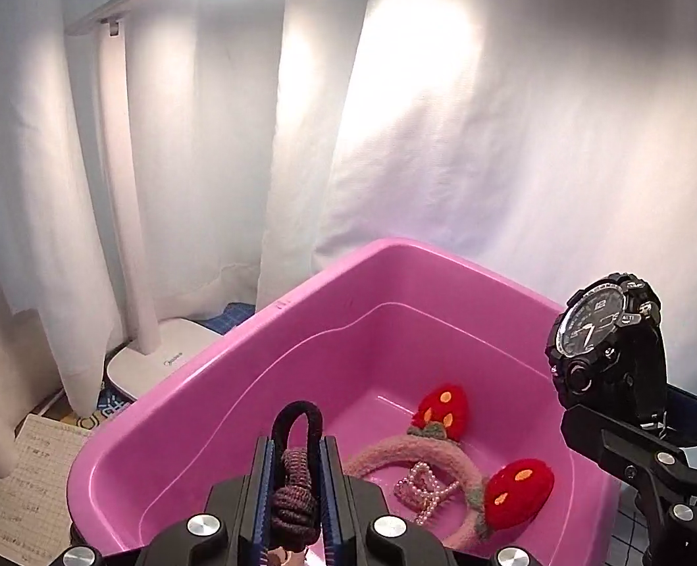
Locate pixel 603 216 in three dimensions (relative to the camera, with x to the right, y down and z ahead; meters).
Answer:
(0.228, -0.068, 0.307)

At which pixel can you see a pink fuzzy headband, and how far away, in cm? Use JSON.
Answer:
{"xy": [401, 457], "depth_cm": 36.5}

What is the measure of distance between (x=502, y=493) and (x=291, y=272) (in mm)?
304

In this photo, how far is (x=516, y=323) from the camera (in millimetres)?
351

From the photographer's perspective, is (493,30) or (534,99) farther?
(534,99)

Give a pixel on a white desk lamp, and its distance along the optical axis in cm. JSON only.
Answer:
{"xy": [132, 224], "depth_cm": 35.7}

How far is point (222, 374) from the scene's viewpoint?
232mm

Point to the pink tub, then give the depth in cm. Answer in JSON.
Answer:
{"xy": [178, 394], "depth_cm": 20.0}

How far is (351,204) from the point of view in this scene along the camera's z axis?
0.355m

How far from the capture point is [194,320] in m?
0.509

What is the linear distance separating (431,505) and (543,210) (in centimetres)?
28.4

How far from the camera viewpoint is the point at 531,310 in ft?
1.113

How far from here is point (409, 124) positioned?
0.305 meters

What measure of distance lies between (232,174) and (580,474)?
44.7 cm

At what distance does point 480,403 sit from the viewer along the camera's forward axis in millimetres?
394

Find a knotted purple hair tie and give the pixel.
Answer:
[293,493]

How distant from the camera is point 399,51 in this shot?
0.277 meters

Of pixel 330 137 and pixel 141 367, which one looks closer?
pixel 330 137

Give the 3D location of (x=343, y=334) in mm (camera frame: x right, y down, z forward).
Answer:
(-4, 45, 360)

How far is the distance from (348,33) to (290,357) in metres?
0.273

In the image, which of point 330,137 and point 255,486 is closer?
point 255,486
